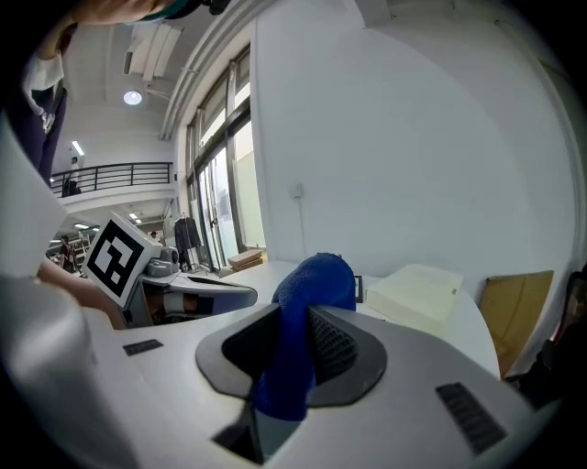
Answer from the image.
For this image, is the camera closer to the point at (208, 143) or not, when compared with the point at (190, 211)? (yes/no)
Answer: Yes.
ok so the point at (215, 123) and the point at (205, 252), which one is further away from the camera in this shot
Answer: The point at (205, 252).
Compare the depth of the point at (184, 314) and the point at (359, 151); which is closer to the camera?
Answer: The point at (184, 314).
